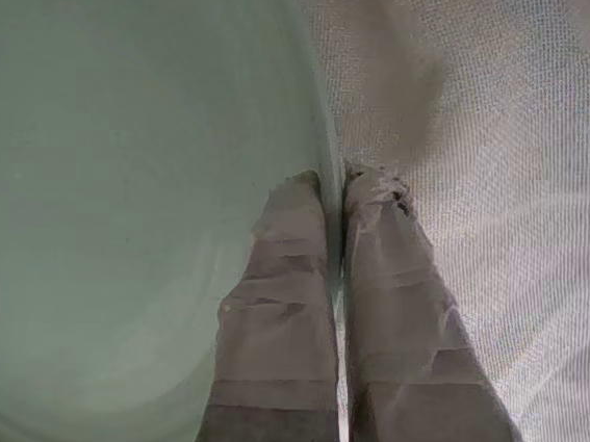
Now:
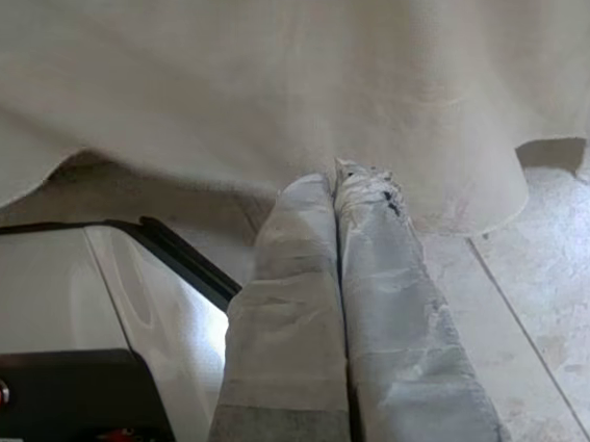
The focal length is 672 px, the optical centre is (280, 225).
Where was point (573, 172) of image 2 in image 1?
out of view
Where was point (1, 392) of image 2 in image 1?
out of view
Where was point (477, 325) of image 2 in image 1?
out of view
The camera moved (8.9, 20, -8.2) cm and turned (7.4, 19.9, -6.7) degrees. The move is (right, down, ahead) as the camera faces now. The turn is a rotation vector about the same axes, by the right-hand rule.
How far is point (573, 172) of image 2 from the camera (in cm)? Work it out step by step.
Same point in image 1: out of view, so can't triangulate
Estimated depth ≈ 66.7 cm
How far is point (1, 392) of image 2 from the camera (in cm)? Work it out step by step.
Same point in image 1: out of view, so can't triangulate
Estimated depth ≈ 49.7 cm
